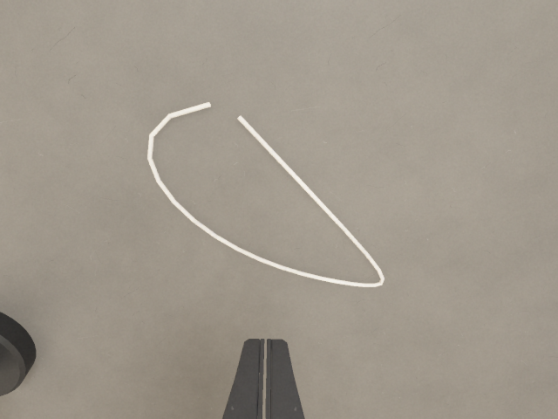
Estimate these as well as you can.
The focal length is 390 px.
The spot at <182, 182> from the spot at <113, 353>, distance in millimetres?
177 millimetres.
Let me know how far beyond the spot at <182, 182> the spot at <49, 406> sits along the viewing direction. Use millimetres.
102 millimetres.
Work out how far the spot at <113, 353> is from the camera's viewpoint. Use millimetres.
335 millimetres.
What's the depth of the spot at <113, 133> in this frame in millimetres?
245 millimetres.
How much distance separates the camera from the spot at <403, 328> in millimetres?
335 millimetres.
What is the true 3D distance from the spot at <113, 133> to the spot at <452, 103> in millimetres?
212 millimetres.
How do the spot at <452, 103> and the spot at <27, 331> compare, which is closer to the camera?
The spot at <452, 103>.
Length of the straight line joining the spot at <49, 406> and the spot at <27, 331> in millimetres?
95 millimetres.
